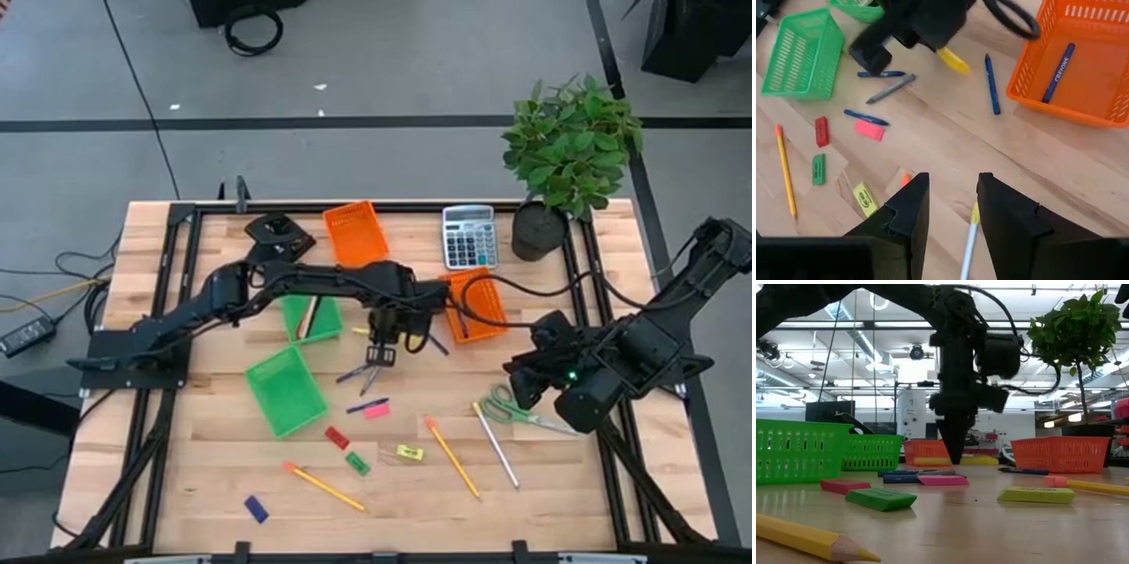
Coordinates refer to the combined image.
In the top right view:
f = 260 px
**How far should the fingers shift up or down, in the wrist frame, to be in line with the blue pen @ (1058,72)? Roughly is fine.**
up 23 millimeters

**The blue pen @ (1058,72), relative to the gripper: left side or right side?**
right

